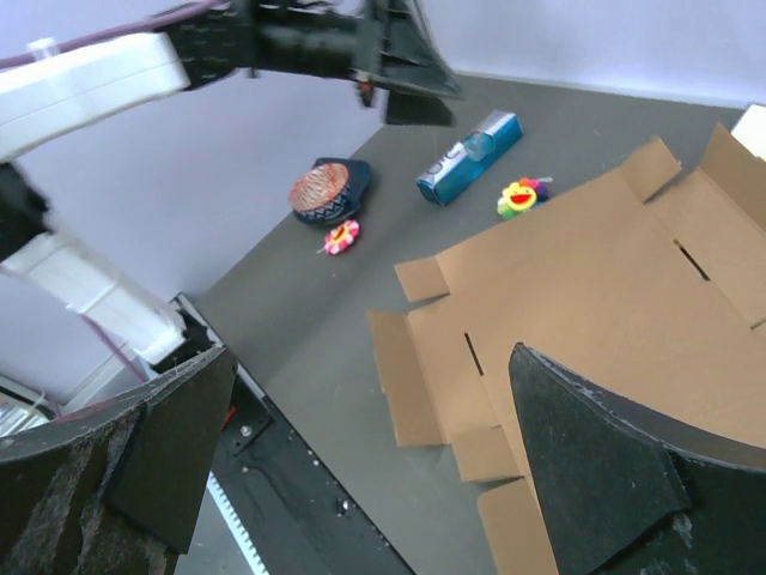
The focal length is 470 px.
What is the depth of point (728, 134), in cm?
46.8
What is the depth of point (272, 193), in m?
0.92
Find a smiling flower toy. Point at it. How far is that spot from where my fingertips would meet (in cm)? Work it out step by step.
Where the fingertips would meet: at (371, 355), depth ≈ 14.9 cm
Smiling flower toy: at (528, 192), depth ≈ 65.8 cm
Ahead = object depth - fingertip depth = 65.8 - 14.9 = 50.9 cm
Right of the fingertips ≈ 20.8 cm
Down from the fingertips ≈ -16.0 cm
Distance = √(ahead² + right² + down²) = √(50.9² + 20.8² + (-16.0)²) = 57.3 cm
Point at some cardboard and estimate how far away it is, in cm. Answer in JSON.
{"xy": [631, 278], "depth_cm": 53.5}
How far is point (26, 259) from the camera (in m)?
0.43
